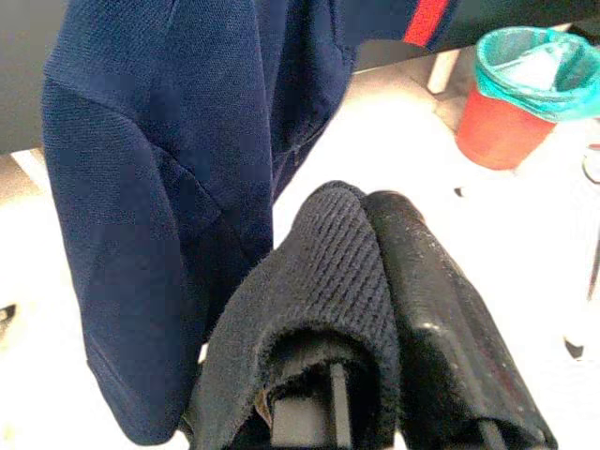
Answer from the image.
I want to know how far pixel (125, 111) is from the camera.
The camera sees pixel (125, 111) at a depth of 0.102 m.
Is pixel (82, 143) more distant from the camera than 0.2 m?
no
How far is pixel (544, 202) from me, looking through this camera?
The depth of pixel (544, 202) is 0.962 m.
